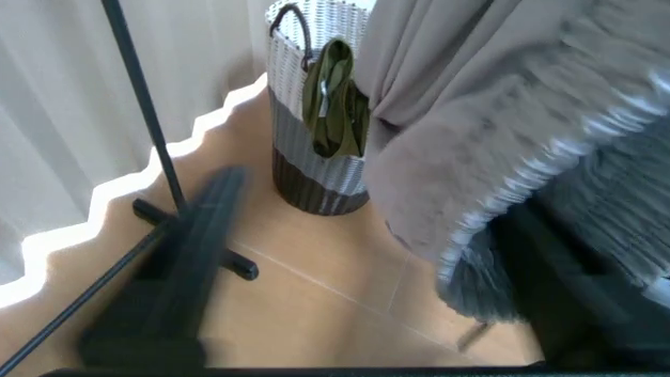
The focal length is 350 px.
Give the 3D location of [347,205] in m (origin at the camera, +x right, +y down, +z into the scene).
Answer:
(0.035, 0.048, 0.991)

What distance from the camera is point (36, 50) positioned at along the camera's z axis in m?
0.656

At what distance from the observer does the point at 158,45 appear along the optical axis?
88.4 centimetres

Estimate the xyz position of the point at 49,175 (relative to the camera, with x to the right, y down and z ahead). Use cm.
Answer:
(-62.4, -2.8, 74.9)

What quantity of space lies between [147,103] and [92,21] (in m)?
0.280

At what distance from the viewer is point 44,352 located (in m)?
0.692

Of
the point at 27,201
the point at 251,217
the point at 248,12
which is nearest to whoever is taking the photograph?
the point at 27,201

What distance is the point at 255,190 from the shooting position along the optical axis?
1040mm

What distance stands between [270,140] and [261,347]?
2.240 ft

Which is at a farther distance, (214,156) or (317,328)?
(214,156)

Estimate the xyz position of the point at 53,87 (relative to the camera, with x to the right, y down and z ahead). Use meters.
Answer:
(-0.581, -0.210, 0.707)

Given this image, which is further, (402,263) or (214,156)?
(214,156)

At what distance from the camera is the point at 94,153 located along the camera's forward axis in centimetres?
85.0

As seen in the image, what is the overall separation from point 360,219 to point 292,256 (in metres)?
0.232

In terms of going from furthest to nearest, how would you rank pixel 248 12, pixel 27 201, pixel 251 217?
pixel 248 12 → pixel 251 217 → pixel 27 201

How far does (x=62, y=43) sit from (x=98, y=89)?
119 mm

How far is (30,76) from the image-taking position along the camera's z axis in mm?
664

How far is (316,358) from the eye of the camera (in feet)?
2.434

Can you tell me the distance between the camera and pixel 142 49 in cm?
84.8

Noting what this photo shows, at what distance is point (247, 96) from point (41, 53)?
705 millimetres

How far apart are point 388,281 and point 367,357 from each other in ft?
0.649

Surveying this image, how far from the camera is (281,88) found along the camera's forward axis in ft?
2.633

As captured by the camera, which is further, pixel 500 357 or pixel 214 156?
pixel 214 156
